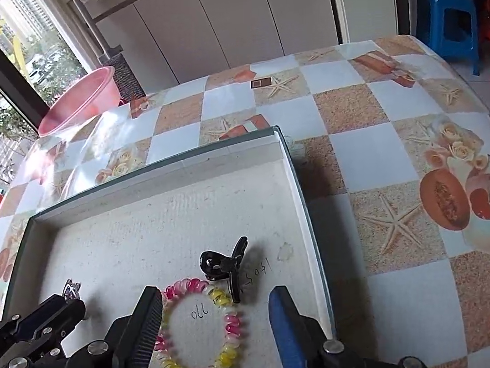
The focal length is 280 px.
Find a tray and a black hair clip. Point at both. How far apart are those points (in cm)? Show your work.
Tray: pixel (139, 230), depth ≈ 24.4 cm
Black hair clip: pixel (217, 267), depth ≈ 17.6 cm
Gap across the image ≈ 7.2 cm
Depth gap = 24.4 − 17.6 = 6.8 cm
Distance = √(gap across the image² + depth gap²) = √(7.2² + 6.8²) = 9.9 cm
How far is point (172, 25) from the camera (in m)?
1.073
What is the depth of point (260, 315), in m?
0.168
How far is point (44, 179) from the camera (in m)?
0.380
